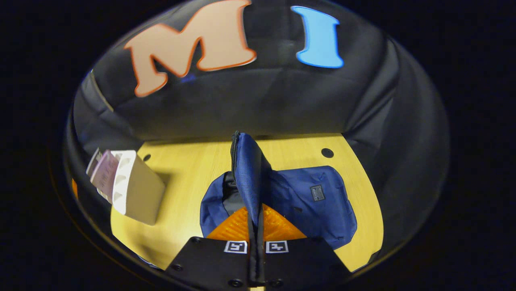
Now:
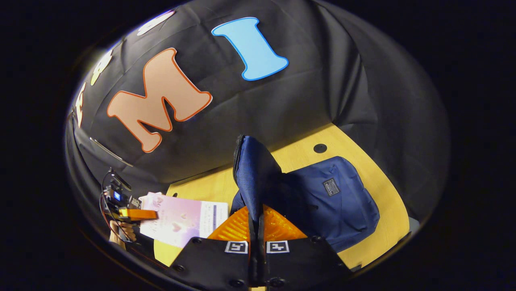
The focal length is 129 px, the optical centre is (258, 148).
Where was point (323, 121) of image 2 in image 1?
[336, 129]
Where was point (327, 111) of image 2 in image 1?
[345, 121]
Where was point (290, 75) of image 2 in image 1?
[337, 76]
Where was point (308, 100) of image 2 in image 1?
[338, 104]
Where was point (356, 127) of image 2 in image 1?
[358, 146]
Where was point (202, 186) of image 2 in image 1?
[185, 155]
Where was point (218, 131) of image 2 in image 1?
[238, 97]
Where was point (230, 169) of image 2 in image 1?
[224, 143]
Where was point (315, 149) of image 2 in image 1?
[322, 152]
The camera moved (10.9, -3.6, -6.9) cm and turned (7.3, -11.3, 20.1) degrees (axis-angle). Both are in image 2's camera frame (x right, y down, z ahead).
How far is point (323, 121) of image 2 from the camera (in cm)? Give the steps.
Match in image 1: (336, 129)
Lens distortion: too large to triangulate
Estimated depth ~ 51.6 cm
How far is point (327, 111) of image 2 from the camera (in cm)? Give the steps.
Match in image 1: (345, 121)
Lens distortion: too large to triangulate
Estimated depth ~ 47.8 cm
